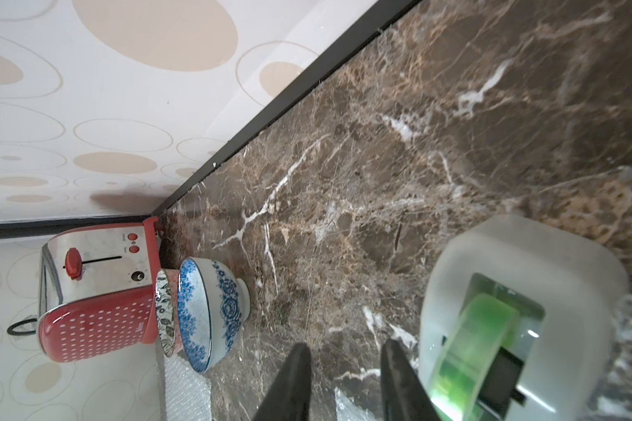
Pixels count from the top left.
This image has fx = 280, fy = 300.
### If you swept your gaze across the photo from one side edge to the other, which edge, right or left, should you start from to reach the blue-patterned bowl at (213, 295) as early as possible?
left

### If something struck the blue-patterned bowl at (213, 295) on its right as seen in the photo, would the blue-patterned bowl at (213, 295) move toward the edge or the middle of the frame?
the edge

